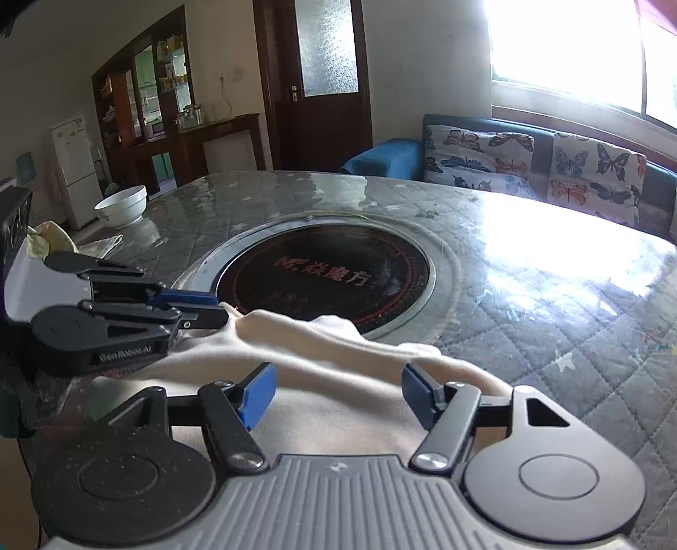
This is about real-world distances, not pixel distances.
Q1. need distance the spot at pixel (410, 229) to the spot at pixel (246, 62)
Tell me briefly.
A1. Approximately 7.9 feet.

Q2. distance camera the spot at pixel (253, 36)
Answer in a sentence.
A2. That's 5.7 feet.

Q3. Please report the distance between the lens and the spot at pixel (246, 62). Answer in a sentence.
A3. It's roughly 6.2 feet from the lens.

